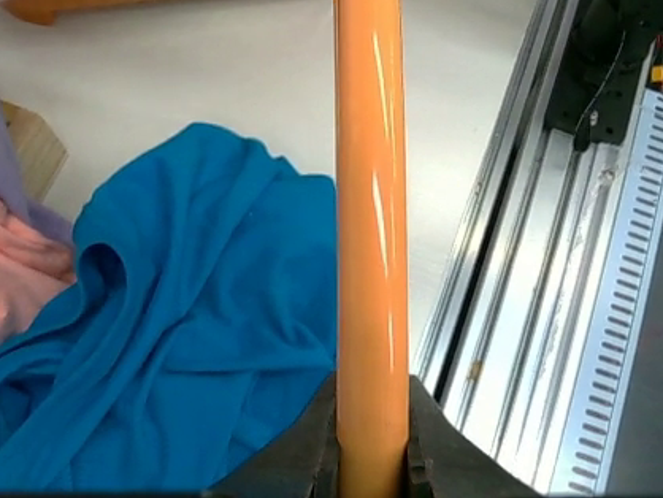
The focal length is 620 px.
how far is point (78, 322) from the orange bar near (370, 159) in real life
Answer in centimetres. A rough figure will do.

It's about 34 centimetres.

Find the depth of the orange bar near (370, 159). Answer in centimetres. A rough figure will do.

Approximately 10 centimetres.

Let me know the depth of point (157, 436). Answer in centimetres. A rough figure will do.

Close to 37 centimetres.

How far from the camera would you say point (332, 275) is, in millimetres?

Roughly 420 millimetres from the viewpoint.

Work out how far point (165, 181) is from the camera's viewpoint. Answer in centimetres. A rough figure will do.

41 centimetres or so.

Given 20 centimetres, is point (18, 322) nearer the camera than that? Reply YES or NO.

NO

